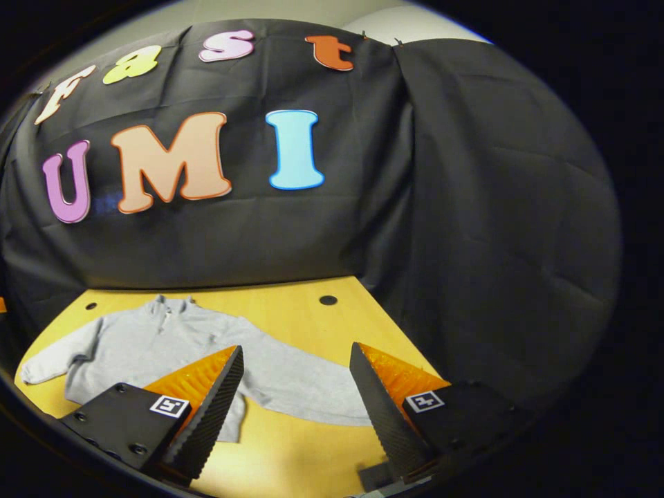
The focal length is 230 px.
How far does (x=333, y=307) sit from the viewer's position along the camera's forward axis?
618mm

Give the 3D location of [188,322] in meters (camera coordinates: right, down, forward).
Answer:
(-0.357, 0.215, 0.450)

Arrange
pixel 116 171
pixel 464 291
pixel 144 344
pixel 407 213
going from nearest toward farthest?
pixel 144 344, pixel 116 171, pixel 464 291, pixel 407 213

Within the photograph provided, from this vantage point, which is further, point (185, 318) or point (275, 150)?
point (275, 150)

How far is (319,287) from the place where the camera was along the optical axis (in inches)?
28.81

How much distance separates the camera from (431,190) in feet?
2.81

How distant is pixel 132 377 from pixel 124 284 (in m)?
0.51

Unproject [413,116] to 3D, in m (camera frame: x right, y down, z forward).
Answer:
(0.423, -0.711, 0.842)

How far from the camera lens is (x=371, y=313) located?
0.60 metres

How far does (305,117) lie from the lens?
677mm

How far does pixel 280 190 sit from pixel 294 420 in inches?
27.66

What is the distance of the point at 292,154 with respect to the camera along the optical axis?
68.6cm

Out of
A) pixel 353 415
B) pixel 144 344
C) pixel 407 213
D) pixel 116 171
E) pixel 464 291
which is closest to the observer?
pixel 353 415

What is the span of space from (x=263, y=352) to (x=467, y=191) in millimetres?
886

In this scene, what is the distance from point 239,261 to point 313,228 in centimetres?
27.8

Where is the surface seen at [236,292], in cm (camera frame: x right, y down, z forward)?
(-30.0, 16.0, 65.1)

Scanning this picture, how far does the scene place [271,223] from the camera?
2.271ft

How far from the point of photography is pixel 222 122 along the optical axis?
0.55 m

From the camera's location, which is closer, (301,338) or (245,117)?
(301,338)

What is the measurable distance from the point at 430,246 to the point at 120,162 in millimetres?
1206

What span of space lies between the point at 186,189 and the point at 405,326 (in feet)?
3.71

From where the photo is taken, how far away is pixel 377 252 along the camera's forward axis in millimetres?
914

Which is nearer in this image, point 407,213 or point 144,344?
point 144,344
